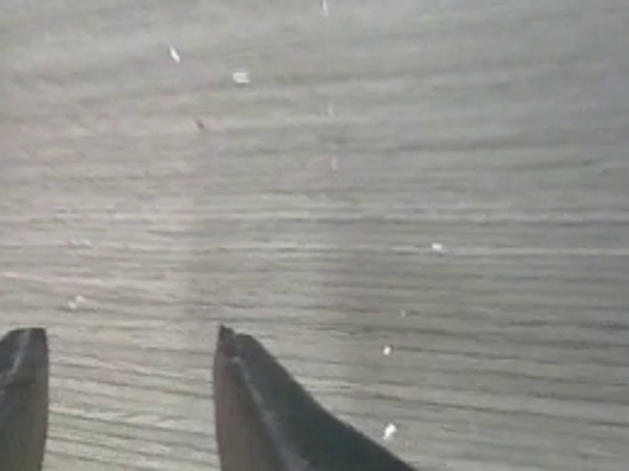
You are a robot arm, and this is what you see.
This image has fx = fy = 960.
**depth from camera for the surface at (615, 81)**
The camera's distance to the surface at (615, 81) comes out to 0.197 m.

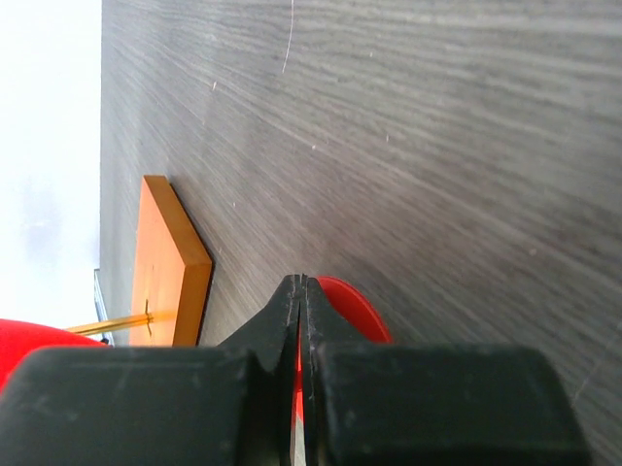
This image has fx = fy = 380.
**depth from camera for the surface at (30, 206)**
The camera's distance to the surface at (30, 206) comes out to 0.685 m.

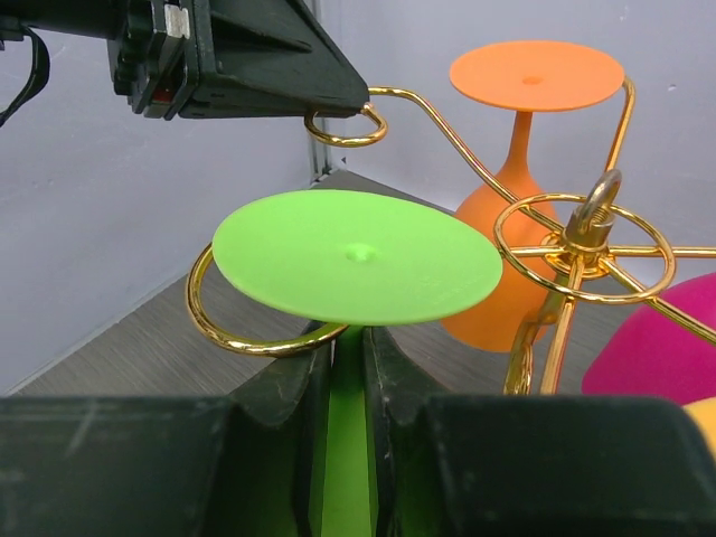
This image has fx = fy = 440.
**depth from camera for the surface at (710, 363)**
The camera's distance to the surface at (710, 363) comes out to 0.206 m.

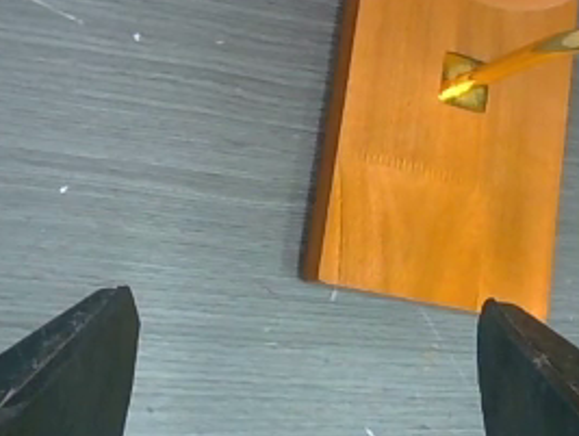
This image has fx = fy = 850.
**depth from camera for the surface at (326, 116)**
The camera's distance to the surface at (326, 116) comes out to 0.392 m.

